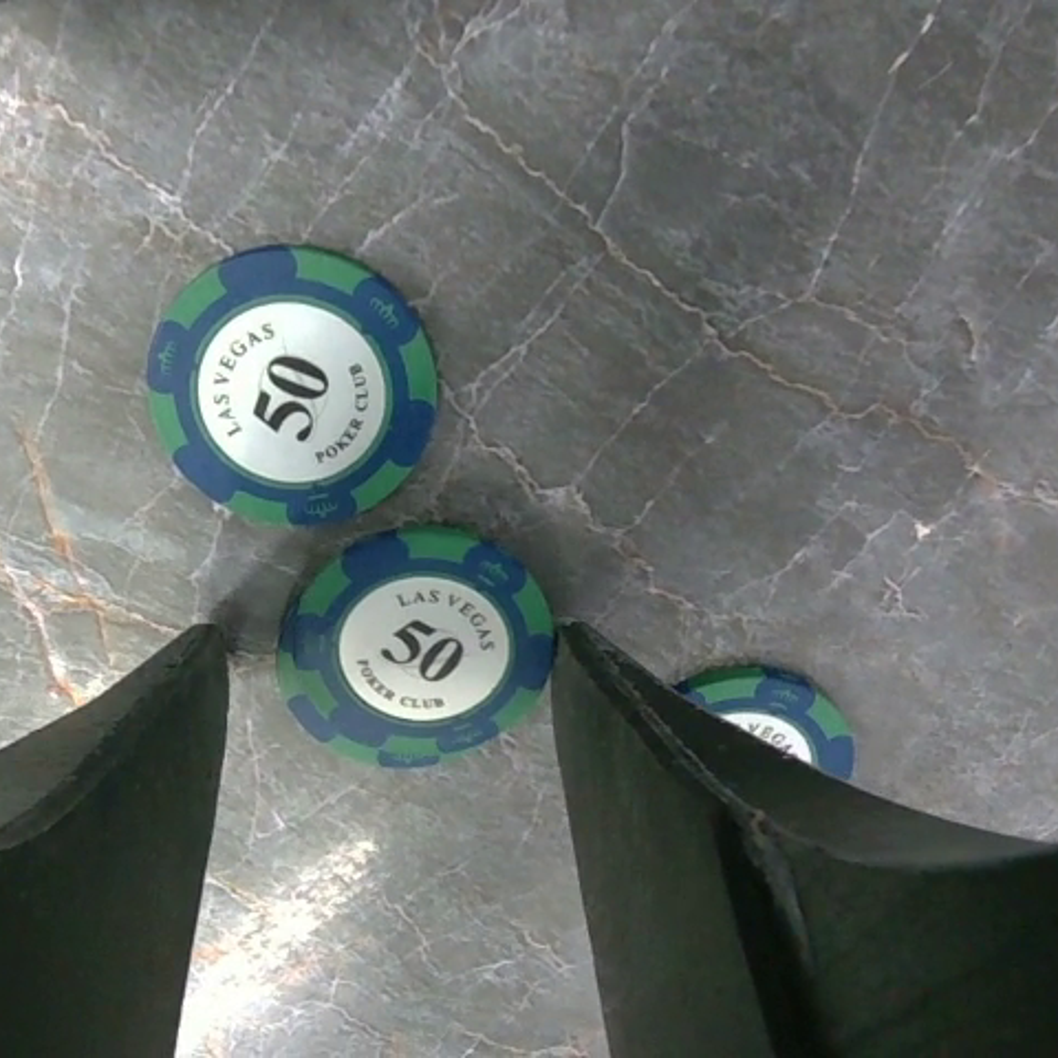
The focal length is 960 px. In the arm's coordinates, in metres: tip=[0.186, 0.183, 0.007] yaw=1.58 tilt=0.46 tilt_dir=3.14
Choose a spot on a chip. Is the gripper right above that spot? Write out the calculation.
Chip: pixel (289, 373)
Going straight down, the gripper lands at: (388, 639)
Error right in the image ≈ -0.014 m
Error up in the image ≈ 0.043 m
Image right, in the arm's axes = (cos(yaw), sin(yaw)) = (cos(1.58), sin(1.58)) = (-0.009, 1.000)
Image up, in the arm's axes = (-sin(yaw), cos(yaw)) = (-1.000, -0.009)
Move = error right × image right + error up × image up = -0.014 × (-0.009, 1.000) + 0.043 × (-1.000, -0.009) = (-0.043, -0.014) m
Target = tip + move = (0.186, 0.183) + (-0.043, -0.014) = (0.143, 0.169) m
Length of the move = √((-0.043)² + (-0.014)²) = 0.045 m
Lined up (within 0.02 m)? 0.045 ≥ 0.02, so no
